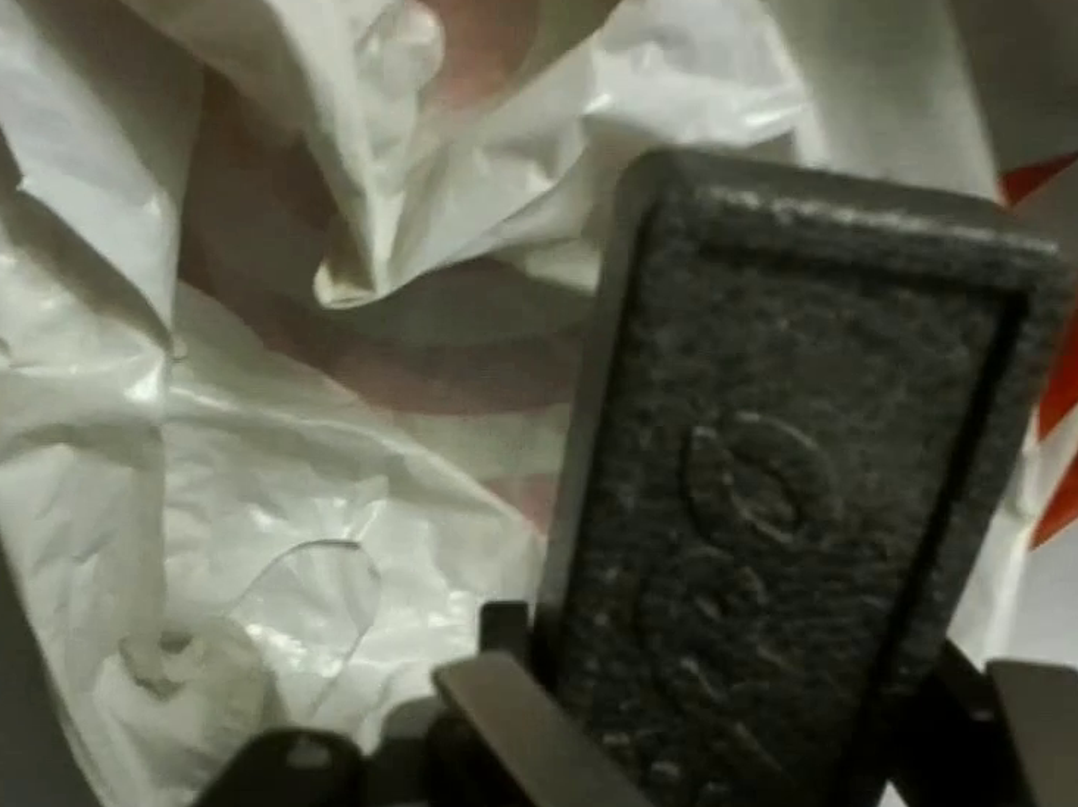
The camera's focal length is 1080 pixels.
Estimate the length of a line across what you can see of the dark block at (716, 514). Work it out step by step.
True span ≈ 5.3 cm
Edges: (564, 483), (970, 568)
Span in the image = √((970 − 564)² + (568 − 483)²) = 415 px
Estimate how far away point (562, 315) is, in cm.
28.7
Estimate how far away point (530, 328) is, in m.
0.29
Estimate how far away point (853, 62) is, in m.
0.24
